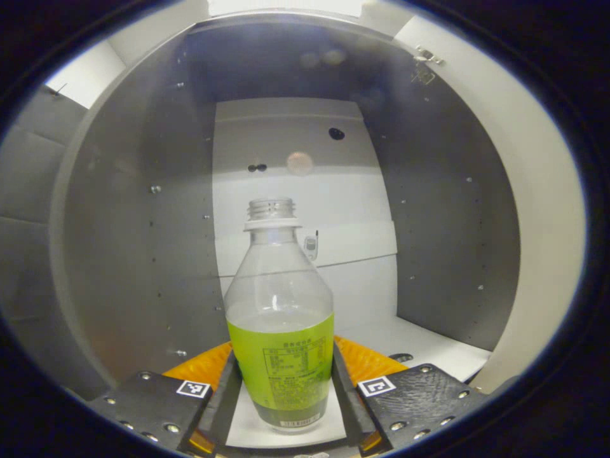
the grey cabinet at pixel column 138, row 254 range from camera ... 10 cm
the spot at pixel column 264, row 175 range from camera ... 36 cm
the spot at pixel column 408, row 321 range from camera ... 35 cm
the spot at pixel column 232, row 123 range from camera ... 36 cm
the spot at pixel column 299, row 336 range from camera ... 8 cm
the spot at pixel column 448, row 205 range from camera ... 25 cm
